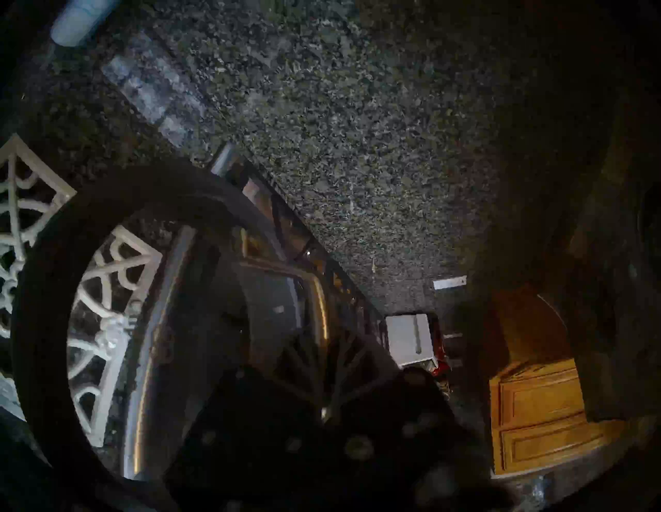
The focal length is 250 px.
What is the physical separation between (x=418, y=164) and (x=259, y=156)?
291mm

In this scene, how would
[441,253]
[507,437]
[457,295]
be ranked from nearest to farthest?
[441,253] < [457,295] < [507,437]

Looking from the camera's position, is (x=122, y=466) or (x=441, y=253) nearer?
(x=122, y=466)

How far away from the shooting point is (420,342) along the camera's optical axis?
1.034 m

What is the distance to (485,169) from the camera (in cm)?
44.7

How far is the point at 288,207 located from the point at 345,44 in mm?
264

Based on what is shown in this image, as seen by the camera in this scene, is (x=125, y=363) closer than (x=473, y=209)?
Yes

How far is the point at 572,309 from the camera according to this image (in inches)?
26.07

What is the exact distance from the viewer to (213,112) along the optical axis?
353mm

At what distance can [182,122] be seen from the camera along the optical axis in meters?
0.296

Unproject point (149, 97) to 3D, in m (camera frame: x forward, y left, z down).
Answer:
(0.249, 0.213, -0.189)

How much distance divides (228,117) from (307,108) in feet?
0.419

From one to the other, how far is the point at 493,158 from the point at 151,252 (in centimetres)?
54.0

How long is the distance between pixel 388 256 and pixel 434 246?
127 mm

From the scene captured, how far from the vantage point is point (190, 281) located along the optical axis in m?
0.243

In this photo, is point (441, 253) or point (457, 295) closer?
point (441, 253)

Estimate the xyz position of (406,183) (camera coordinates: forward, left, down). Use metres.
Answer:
(0.489, -0.154, -0.146)

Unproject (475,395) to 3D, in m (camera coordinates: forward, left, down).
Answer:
(1.767, -1.136, 1.074)

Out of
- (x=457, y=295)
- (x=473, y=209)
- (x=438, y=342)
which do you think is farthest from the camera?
(x=438, y=342)

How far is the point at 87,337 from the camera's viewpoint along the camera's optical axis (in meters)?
0.149

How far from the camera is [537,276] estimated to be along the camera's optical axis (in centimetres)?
79.9

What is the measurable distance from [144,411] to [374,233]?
560mm

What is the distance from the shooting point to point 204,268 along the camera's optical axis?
26.1 centimetres
